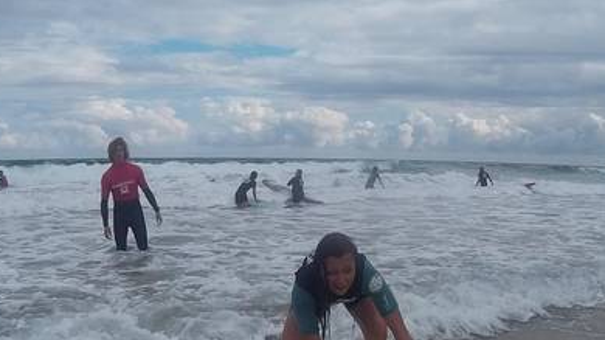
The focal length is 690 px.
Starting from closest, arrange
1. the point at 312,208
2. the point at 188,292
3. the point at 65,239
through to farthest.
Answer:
1. the point at 188,292
2. the point at 65,239
3. the point at 312,208

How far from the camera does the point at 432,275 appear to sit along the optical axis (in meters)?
8.99

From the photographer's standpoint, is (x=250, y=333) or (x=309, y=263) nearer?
(x=309, y=263)

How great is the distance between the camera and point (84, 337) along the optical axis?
235 inches

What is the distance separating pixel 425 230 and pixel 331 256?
34.5 ft

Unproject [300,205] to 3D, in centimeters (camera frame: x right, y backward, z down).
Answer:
(-8, -2090, 110)

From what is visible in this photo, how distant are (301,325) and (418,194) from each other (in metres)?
24.6

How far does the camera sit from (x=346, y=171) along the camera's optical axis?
4607 cm

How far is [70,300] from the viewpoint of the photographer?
7564mm

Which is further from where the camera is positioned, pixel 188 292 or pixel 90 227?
pixel 90 227

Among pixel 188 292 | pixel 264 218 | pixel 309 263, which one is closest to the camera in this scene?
pixel 309 263

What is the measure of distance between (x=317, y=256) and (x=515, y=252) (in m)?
7.90

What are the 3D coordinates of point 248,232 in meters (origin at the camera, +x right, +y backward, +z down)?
(-1.08, -13.77, 1.26)

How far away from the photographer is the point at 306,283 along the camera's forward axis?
164 inches

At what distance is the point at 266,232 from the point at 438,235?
3372 millimetres

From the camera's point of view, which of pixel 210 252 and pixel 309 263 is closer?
pixel 309 263

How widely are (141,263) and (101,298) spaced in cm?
235

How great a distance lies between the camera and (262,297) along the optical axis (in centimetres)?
785

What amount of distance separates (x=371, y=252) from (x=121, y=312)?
16.7 feet

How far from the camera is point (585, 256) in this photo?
35.4 ft

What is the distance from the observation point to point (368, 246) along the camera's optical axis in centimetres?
1187

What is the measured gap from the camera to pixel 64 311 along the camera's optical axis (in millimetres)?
7039

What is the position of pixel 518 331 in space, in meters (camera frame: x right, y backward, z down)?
(2.17, -6.92, 1.63)
